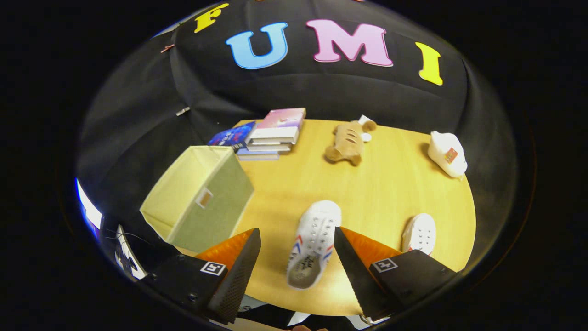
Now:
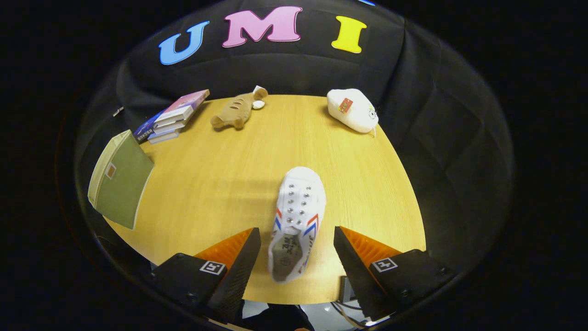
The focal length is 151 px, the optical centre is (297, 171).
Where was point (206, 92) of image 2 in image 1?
[304, 111]
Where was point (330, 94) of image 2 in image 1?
[434, 138]
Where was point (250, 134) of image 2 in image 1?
[367, 173]
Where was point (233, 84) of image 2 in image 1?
[327, 104]
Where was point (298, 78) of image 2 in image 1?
[393, 109]
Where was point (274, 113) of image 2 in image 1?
[383, 149]
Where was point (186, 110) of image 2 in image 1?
[295, 133]
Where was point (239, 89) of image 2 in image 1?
[334, 111]
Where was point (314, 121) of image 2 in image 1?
[418, 162]
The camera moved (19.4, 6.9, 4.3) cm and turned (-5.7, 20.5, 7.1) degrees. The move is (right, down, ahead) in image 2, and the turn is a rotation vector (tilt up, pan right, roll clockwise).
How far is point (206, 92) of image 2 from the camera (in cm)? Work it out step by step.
Same point in image 1: (304, 111)
Lens distortion: too large to triangulate
Depth by eye ~ 50.2 cm
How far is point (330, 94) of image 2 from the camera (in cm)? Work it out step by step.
Same point in image 1: (434, 138)
Lens distortion: too large to triangulate
Depth by eye ~ 42.4 cm
